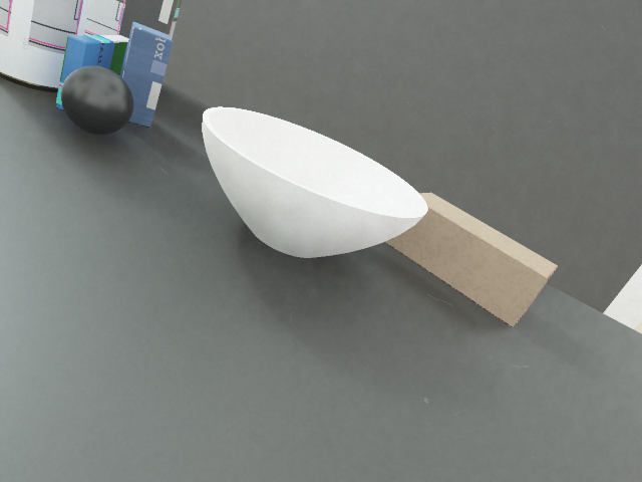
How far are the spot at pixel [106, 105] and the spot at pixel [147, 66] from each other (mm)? 65 millimeters.
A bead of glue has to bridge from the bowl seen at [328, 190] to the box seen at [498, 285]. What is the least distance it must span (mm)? 25 millimeters.
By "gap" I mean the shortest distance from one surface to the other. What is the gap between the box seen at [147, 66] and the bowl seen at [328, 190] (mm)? 86 millimeters.
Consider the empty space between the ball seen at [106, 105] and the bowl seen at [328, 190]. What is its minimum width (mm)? 62 millimeters.
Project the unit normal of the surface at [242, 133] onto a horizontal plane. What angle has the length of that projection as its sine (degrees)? 62 deg.
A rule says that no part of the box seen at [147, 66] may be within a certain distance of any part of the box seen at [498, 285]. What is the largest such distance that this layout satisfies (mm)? 188 millimeters.
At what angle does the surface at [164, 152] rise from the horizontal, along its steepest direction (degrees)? 0 deg.
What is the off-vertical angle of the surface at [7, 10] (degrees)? 0 deg.
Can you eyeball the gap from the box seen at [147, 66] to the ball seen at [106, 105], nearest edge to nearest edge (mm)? 22 millimeters.
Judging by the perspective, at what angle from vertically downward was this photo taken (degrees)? 68 deg.
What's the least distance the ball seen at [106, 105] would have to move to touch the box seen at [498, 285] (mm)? 183 millimeters.
